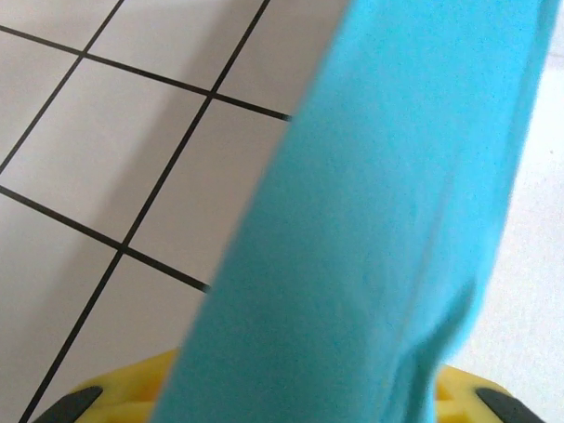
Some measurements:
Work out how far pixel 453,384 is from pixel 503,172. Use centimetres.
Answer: 14.4 centimetres.
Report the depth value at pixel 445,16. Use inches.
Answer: 8.0 inches.
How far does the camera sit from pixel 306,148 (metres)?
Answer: 0.186 metres.
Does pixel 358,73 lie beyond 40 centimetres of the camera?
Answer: No.
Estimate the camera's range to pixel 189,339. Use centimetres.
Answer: 16.1 centimetres.
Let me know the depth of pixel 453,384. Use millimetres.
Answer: 64 millimetres.
